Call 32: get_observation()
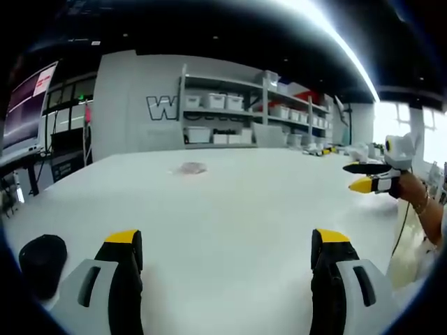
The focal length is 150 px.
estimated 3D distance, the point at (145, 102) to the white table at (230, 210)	2.75 meters.
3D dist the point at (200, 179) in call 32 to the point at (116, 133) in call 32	2.48 meters.
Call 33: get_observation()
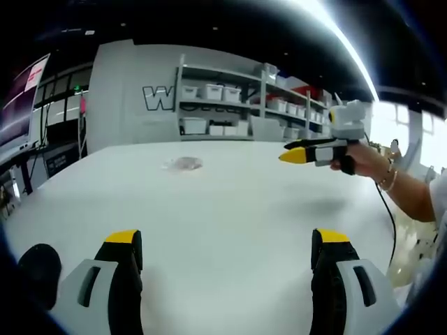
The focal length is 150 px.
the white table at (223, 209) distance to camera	0.23 meters.
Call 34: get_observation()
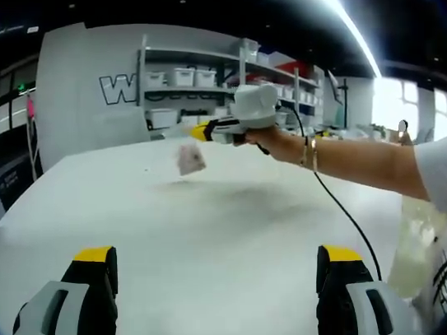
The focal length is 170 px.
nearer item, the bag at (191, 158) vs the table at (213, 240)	The table.
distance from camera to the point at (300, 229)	0.25 meters.
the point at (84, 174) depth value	0.46 meters.
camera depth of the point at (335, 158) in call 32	0.90 meters.
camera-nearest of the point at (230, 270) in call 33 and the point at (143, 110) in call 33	The point at (230, 270) in call 33.
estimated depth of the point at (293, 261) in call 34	0.19 meters.
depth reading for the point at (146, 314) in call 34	0.11 meters.
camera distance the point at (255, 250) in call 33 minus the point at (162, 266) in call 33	0.03 meters.
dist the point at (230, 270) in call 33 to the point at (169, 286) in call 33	0.06 meters.
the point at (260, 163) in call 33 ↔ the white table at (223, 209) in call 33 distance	0.35 meters.
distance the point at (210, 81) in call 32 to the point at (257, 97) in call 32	1.35 meters.
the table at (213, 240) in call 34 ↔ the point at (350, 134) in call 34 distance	1.09 meters.
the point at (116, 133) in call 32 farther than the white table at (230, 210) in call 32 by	1.74 meters.
